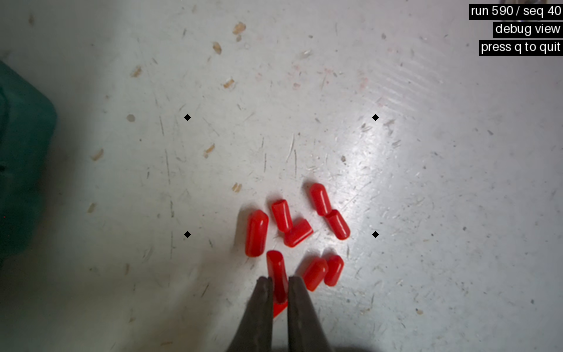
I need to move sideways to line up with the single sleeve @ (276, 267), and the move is 0.2 centimeters to the left.
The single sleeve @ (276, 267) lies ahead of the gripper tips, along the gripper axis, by 1.5 centimeters.
